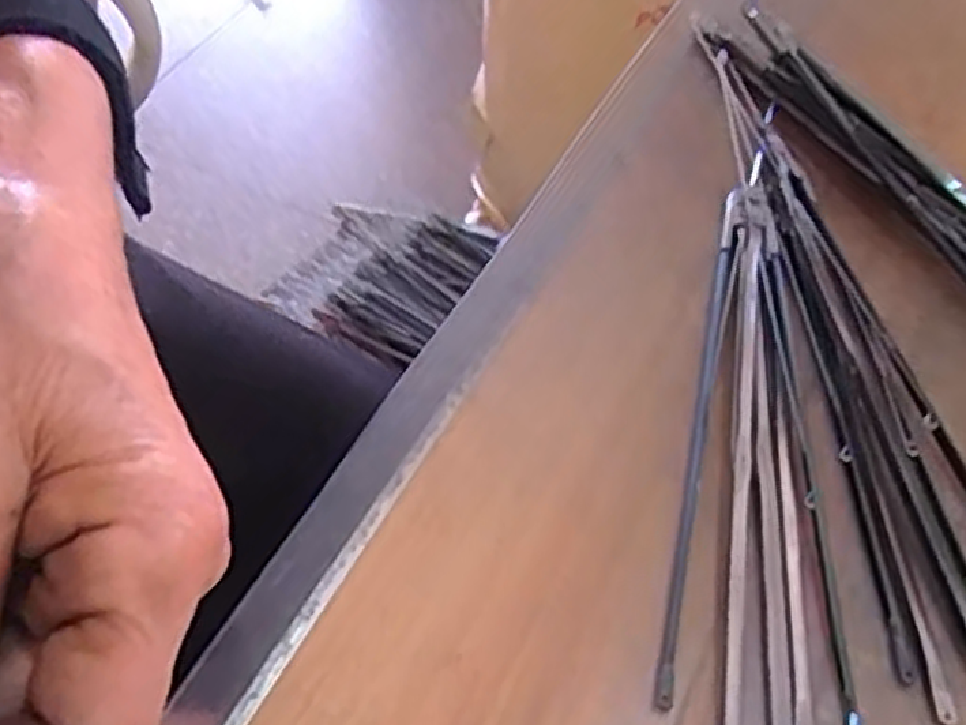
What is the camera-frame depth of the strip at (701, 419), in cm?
27.4
